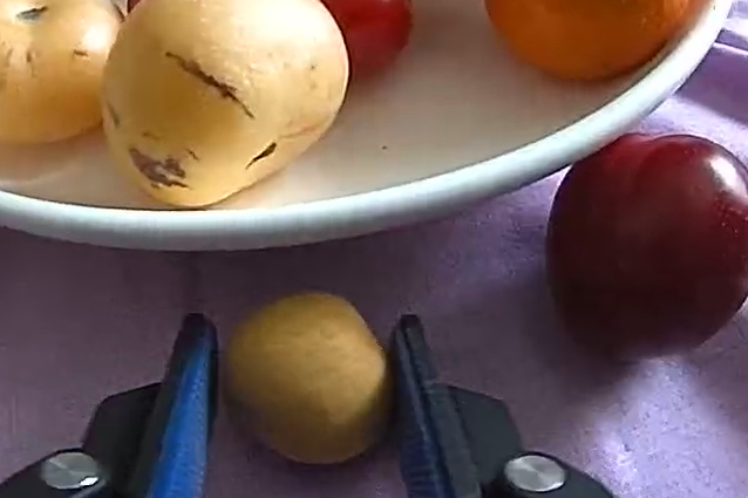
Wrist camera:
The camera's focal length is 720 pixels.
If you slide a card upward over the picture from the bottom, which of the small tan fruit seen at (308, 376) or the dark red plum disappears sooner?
the small tan fruit
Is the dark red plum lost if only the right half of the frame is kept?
no
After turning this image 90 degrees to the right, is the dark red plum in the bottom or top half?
bottom
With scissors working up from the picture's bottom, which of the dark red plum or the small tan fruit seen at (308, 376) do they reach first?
the small tan fruit
